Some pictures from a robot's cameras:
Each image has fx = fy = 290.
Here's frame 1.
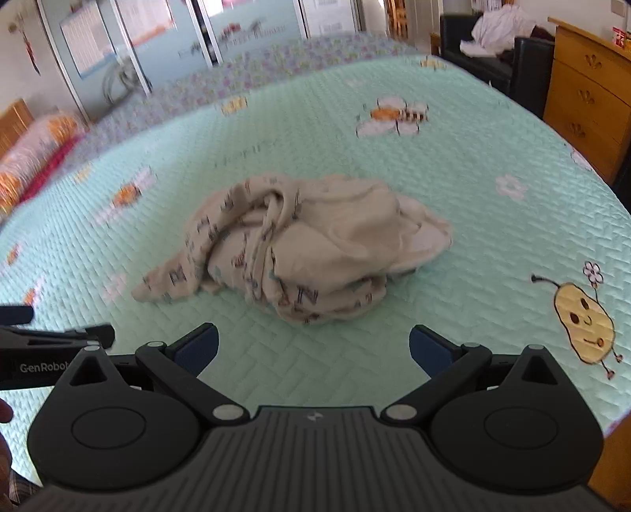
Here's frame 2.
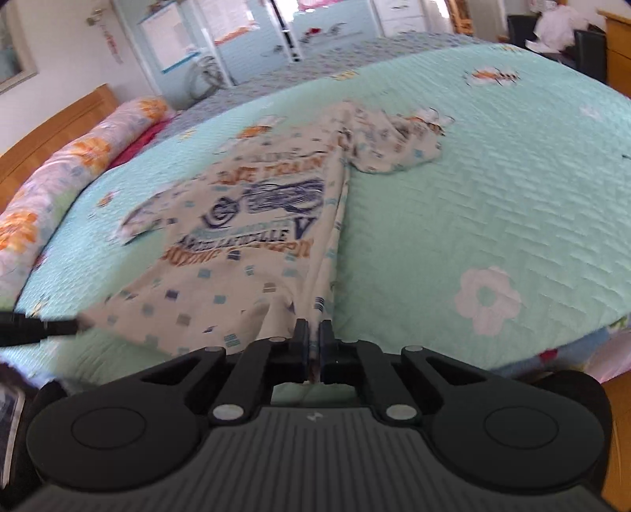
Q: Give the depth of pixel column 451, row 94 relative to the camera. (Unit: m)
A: 0.449 meters
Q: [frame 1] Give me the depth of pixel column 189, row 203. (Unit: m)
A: 0.437 meters
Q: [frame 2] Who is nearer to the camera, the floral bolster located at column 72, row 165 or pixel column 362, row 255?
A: pixel column 362, row 255
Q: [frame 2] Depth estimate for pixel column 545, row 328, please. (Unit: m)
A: 0.145 meters
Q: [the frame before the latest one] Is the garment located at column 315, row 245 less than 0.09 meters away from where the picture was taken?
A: nope
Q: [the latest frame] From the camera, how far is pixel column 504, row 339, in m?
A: 0.155 meters
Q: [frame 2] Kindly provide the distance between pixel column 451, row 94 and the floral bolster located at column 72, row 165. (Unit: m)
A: 1.313 meters
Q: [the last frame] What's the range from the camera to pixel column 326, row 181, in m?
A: 0.327 meters
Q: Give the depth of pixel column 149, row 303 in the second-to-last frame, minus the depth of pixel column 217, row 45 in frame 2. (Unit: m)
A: -1.586 meters
